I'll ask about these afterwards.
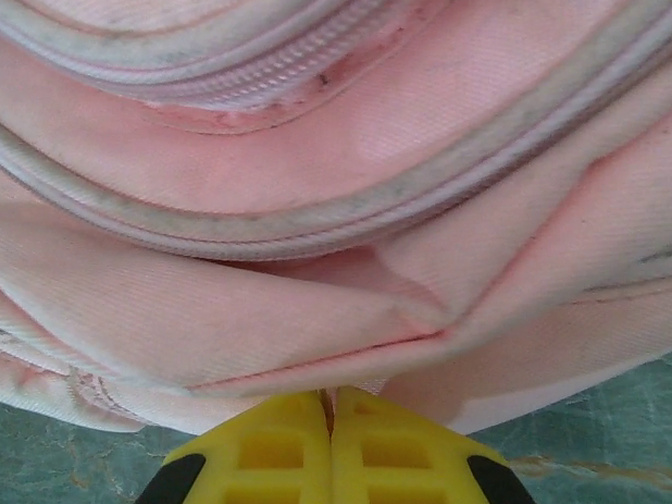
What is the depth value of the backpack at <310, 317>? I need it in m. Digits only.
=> 0.066
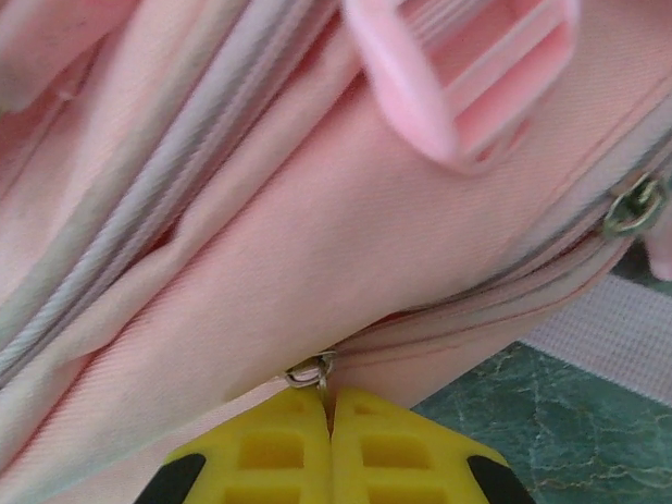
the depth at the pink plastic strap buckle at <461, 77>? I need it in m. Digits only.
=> 0.063
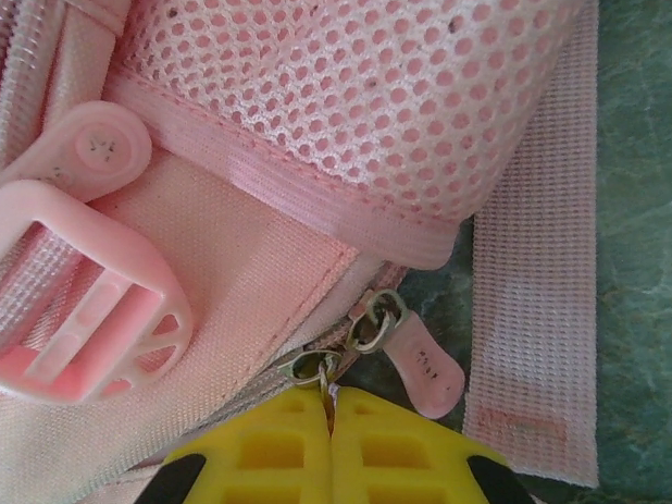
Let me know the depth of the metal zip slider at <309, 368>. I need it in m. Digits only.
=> 0.090
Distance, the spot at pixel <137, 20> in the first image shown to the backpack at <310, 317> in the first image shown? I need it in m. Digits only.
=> 0.051
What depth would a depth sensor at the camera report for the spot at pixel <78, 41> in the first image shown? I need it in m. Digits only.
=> 0.064
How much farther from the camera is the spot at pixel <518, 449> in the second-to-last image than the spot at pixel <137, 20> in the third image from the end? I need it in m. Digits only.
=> 0.054
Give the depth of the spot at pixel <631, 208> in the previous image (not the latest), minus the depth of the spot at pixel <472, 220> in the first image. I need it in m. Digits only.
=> 0.022
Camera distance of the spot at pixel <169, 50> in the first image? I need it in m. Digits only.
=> 0.060
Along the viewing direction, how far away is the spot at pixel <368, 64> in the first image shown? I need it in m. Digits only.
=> 0.062
